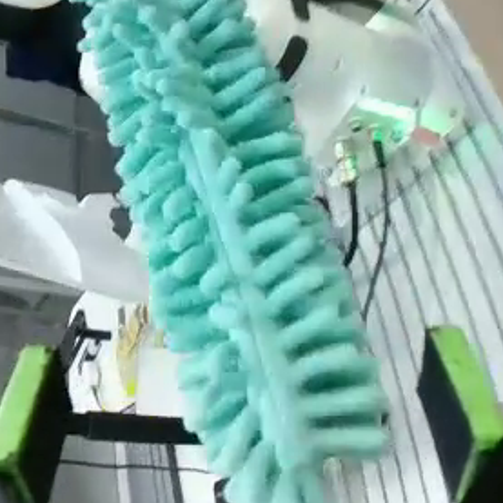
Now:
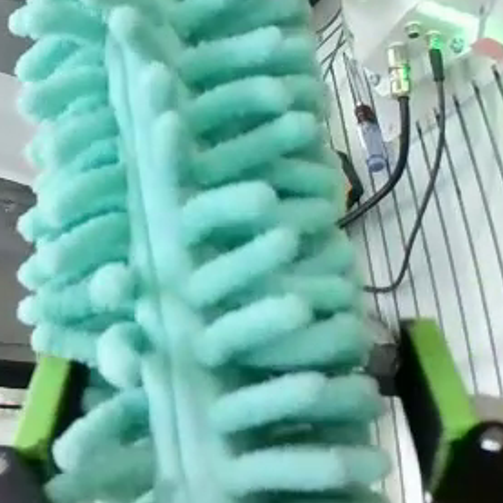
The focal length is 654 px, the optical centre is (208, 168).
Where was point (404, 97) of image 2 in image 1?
[351, 184]
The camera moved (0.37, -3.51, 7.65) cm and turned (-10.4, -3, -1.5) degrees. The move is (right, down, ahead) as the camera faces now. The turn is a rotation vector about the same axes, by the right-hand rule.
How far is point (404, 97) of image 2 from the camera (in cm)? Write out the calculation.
In image 1: (351, 184)
Lens distortion: too large to triangulate
Depth ≈ 65.7 cm
